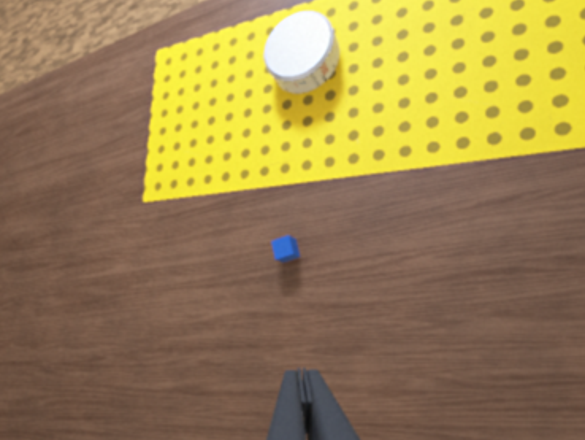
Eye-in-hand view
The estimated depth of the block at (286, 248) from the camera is 44 centimetres.
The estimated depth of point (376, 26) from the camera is 49 centimetres.
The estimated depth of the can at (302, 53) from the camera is 48 centimetres.
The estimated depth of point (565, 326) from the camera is 35 centimetres.
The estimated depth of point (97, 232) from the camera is 58 centimetres.
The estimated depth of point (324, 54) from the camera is 47 centimetres.
